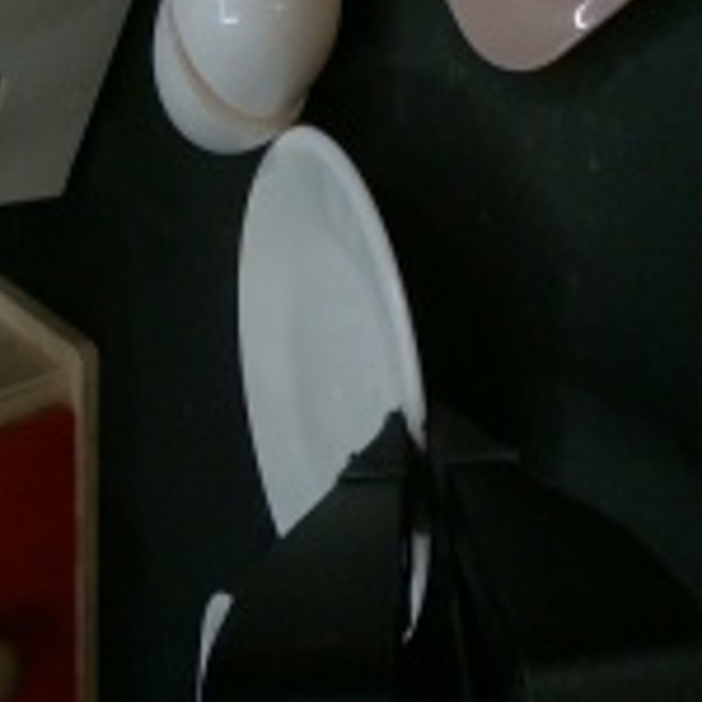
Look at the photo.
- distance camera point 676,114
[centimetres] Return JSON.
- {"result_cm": 14.4}
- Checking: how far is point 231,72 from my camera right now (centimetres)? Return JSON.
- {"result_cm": 16.8}
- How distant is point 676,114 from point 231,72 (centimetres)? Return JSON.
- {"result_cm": 9.7}
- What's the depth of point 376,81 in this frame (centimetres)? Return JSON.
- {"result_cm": 18.9}
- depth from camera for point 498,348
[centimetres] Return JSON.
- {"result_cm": 18.0}
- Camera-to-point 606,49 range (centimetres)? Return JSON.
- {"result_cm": 15.1}
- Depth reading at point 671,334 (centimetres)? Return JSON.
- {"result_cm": 15.3}
